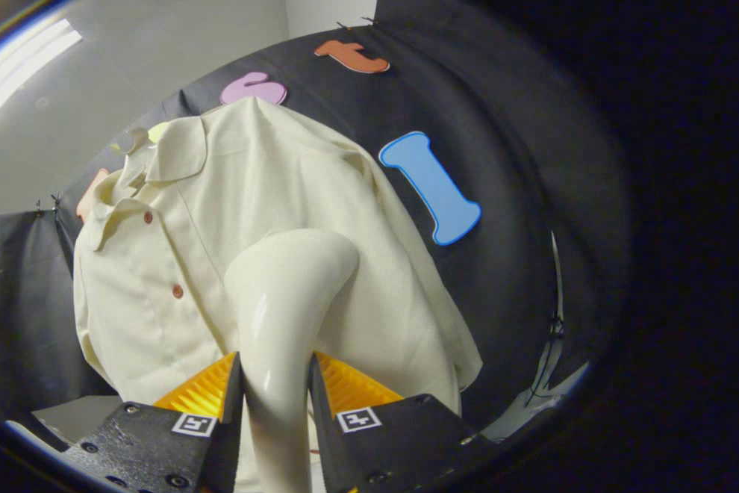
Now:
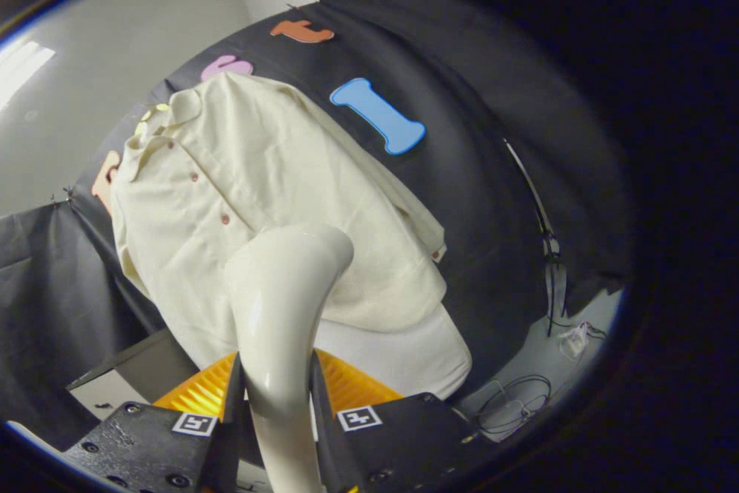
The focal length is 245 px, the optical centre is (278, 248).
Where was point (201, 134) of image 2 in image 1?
[197, 209]
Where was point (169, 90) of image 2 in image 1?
[182, 106]
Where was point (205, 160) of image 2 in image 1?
[196, 265]
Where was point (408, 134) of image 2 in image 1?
[461, 219]
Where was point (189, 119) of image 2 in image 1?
[184, 178]
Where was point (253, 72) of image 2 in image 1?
[285, 99]
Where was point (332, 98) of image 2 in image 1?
[382, 156]
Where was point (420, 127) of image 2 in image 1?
[476, 210]
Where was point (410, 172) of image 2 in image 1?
[453, 267]
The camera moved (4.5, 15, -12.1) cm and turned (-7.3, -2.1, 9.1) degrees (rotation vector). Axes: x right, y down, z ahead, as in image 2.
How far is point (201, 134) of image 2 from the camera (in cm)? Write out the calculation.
Same point in image 1: (197, 209)
Lens distortion: too large to triangulate
Depth by eye ≈ 32.9 cm
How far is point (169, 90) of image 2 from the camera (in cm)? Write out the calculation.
Same point in image 1: (182, 106)
Lens distortion: too large to triangulate
Depth by eye ≈ 70.6 cm
